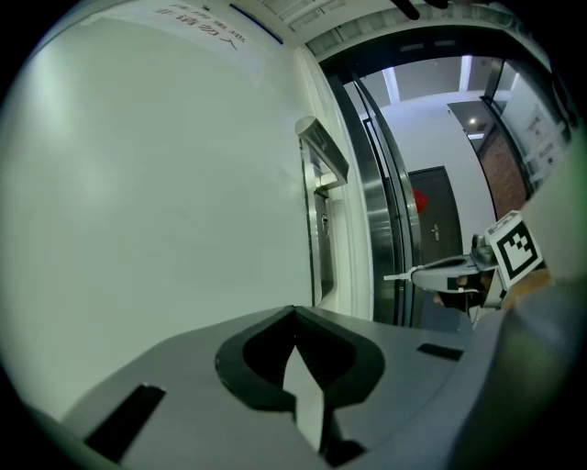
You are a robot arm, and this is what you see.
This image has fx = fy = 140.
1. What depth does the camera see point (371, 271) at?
30.4 cm
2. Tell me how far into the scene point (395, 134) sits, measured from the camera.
239.5 cm
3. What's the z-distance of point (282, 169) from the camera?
17.5 cm
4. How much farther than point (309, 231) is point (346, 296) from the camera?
4.0 cm
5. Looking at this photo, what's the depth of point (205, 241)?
9.5 cm
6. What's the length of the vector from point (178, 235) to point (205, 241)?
2.1 cm
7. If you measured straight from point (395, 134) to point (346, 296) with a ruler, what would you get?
405.6 cm
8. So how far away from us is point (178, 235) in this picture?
7.9 cm
